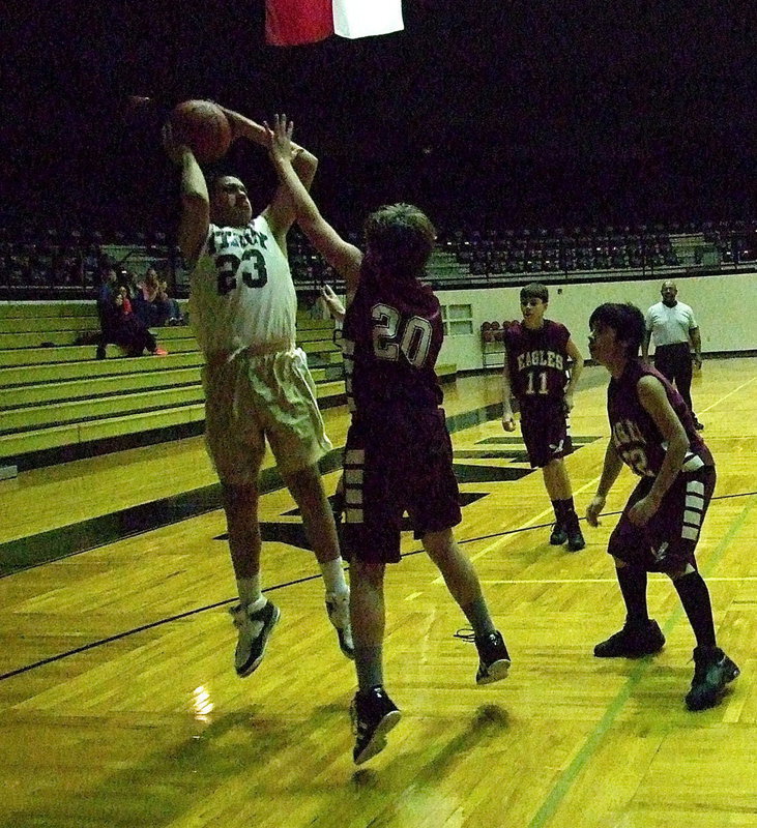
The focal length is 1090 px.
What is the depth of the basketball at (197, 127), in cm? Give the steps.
Edge pixels: (201, 99), (201, 163)
Physical span ≈ 20.5 cm
Span in the image = 163 − 99 = 64 px
Depth = focal length × physical span ÷ span in the image = 1090 × 20.5 ÷ 64 = 349.1 cm
